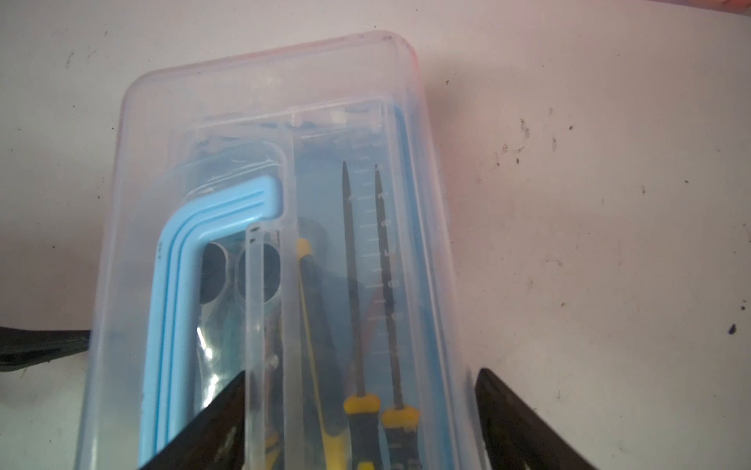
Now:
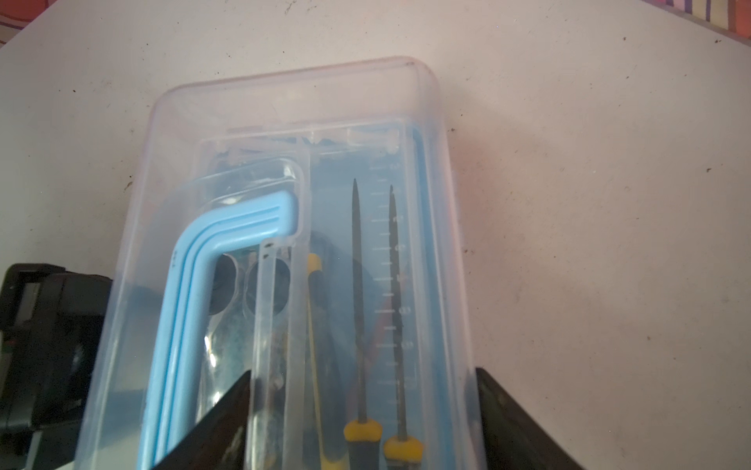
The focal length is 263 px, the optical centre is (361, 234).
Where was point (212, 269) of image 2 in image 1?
moved
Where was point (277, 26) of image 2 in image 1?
[62, 83]
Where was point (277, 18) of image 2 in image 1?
[60, 76]
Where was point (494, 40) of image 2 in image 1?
[262, 30]
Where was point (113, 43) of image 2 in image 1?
out of view
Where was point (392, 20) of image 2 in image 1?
[169, 41]
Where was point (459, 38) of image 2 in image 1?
[232, 39]
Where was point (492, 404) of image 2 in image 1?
on the gripper
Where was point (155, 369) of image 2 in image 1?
moved
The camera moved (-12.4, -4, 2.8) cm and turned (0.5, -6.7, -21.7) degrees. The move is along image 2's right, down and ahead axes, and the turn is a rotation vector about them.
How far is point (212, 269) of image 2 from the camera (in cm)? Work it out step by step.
Same point in image 1: it moved, so can't triangulate
Estimated depth ≈ 10.8 cm
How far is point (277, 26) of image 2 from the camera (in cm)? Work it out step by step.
Same point in image 1: (62, 83)
Lens distortion: small, but non-square pixels can throw off triangulation
Estimated depth ≈ 30.6 cm
